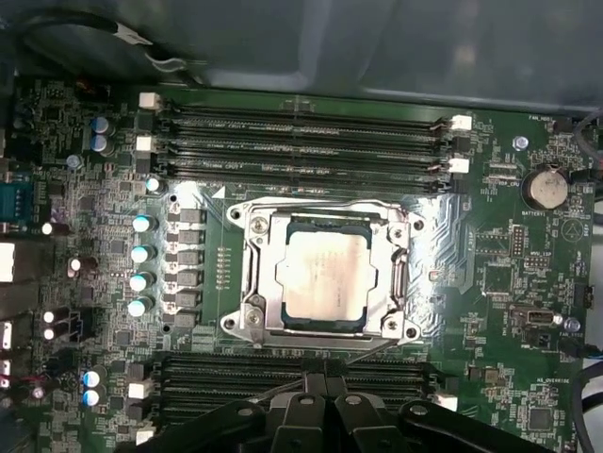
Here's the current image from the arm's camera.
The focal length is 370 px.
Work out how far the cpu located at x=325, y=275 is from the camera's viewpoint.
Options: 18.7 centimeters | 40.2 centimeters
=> 18.7 centimeters
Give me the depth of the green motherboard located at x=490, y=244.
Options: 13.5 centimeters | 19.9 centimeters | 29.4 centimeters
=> 19.9 centimeters
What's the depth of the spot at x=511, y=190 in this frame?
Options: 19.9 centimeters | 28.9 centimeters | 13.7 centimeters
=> 19.9 centimeters
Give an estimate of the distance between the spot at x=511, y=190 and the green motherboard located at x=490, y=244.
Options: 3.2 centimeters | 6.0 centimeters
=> 3.2 centimeters
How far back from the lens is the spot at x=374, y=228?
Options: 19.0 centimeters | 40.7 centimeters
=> 19.0 centimeters
